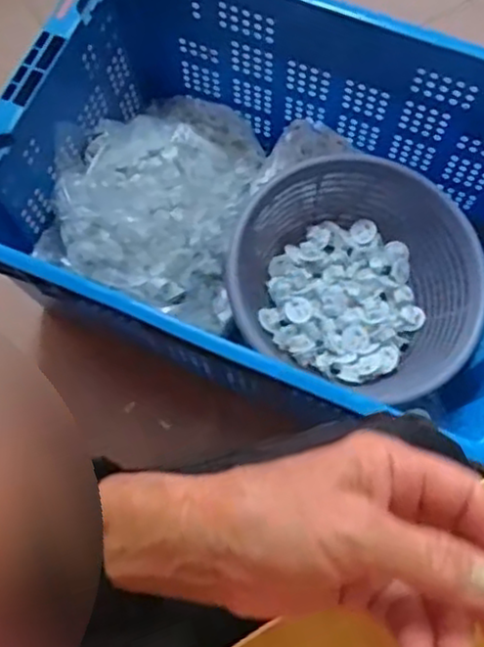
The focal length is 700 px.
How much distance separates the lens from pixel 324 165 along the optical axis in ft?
2.729

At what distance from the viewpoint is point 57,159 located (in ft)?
2.605

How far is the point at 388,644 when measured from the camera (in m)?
0.330

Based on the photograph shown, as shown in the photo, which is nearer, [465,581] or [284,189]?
[465,581]

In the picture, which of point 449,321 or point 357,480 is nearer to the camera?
point 357,480

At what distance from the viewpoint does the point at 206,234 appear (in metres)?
0.842

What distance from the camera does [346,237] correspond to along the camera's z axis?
2.966 feet

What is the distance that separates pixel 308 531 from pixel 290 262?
624 millimetres

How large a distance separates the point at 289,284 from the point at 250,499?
59.4cm

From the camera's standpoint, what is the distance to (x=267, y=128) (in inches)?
38.80

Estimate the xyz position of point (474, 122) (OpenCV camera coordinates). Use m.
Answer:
(0.267, -0.231, 0.793)

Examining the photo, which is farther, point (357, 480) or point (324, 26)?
point (324, 26)

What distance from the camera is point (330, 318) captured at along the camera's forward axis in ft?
2.840

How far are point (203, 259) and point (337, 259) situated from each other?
174 mm

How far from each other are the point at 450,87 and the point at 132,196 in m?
0.375

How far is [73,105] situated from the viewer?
79.1 cm

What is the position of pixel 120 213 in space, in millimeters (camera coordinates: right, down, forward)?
(-136, -124, 784)

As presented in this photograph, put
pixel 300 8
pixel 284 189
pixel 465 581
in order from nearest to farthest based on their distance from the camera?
pixel 465 581 → pixel 300 8 → pixel 284 189

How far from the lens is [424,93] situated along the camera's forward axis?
0.782 m

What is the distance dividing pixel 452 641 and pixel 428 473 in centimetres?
6.3

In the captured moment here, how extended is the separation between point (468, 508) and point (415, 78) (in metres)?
0.598

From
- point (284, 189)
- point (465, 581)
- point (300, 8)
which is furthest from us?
point (284, 189)

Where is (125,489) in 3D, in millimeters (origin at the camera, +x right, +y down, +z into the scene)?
(-50, 71, 310)
